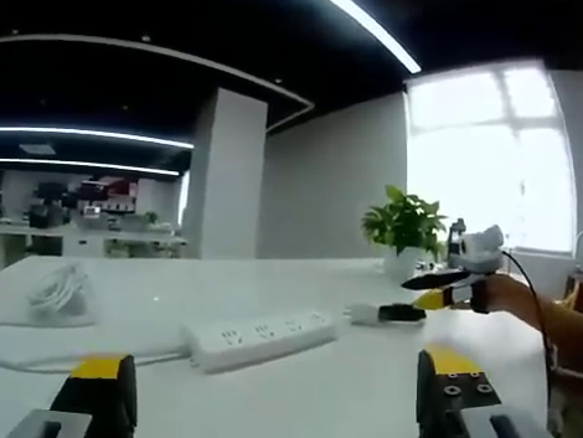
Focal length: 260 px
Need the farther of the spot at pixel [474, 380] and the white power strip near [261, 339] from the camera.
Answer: The white power strip near [261, 339].
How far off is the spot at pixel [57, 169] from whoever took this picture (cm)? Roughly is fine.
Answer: 336 cm.
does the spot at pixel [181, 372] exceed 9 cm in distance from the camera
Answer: Yep.
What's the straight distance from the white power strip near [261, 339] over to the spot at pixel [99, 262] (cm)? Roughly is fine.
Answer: 74 cm.
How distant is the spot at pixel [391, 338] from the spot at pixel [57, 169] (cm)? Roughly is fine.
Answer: 548 cm.
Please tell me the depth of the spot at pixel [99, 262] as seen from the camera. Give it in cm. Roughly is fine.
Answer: 70 cm.
